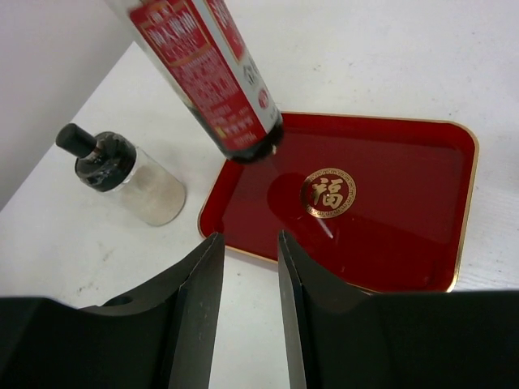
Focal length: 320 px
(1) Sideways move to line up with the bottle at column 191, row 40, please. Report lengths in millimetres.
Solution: left: 37
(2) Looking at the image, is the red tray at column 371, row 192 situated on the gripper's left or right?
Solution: right
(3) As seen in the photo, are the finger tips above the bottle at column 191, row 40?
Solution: no
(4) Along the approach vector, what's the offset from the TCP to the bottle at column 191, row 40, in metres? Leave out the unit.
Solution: 0.119
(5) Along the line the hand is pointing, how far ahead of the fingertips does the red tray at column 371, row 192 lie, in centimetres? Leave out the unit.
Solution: 11.5
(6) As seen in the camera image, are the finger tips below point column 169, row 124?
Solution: yes
